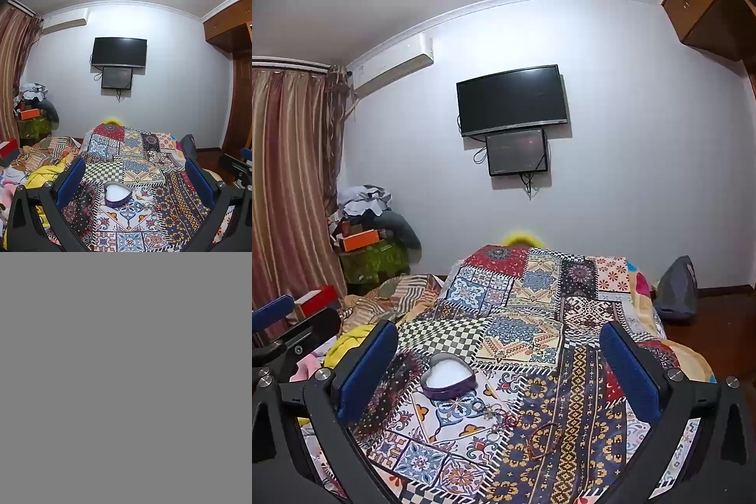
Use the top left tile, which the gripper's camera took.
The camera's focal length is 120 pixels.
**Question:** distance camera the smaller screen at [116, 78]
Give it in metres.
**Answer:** About 1.469 m.

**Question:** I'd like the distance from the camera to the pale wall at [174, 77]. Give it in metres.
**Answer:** 1.534 m.

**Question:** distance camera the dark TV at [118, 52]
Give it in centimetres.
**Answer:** About 137.7 cm.

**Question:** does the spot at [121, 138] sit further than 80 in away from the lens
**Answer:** no

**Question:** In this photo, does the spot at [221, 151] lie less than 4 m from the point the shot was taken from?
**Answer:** yes

